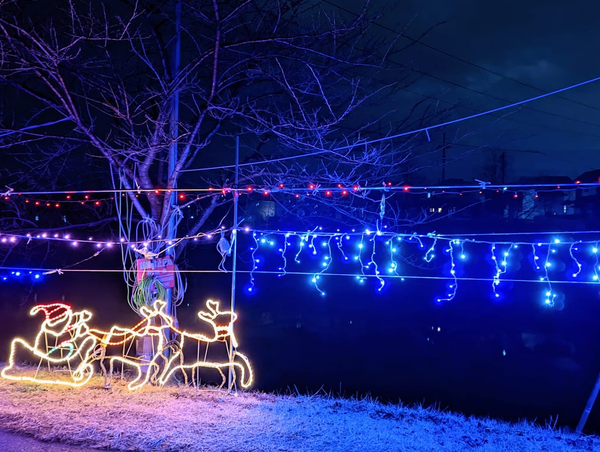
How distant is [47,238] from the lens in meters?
7.47

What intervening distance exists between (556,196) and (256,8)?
2091cm

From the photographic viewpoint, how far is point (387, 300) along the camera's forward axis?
69.9 feet

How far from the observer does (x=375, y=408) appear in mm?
5910

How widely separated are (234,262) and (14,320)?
47.1 ft

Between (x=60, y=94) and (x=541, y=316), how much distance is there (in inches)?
704

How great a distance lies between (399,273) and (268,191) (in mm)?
15273

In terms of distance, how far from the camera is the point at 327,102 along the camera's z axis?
238 inches

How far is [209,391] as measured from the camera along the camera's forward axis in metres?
6.40

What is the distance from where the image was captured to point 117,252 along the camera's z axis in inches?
517

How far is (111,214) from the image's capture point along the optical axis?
956 centimetres

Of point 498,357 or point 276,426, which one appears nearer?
point 276,426

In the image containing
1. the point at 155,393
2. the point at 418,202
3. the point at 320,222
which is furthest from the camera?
the point at 418,202

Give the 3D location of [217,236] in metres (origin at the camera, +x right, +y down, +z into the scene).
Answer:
(-1.78, 0.22, 10.23)

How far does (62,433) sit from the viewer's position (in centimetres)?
452

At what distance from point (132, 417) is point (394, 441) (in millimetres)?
2733

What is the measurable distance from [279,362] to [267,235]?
333 centimetres

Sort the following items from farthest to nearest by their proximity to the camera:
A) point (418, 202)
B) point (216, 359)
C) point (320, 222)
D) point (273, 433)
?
point (418, 202), point (216, 359), point (320, 222), point (273, 433)

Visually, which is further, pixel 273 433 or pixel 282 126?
pixel 282 126

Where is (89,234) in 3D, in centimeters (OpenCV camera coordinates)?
(-476, 20, 1088)

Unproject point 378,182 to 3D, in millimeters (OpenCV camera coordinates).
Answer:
(1265, -703, 7603)

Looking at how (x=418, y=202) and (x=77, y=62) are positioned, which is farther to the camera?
(x=418, y=202)

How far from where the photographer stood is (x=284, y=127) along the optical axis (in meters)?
6.83
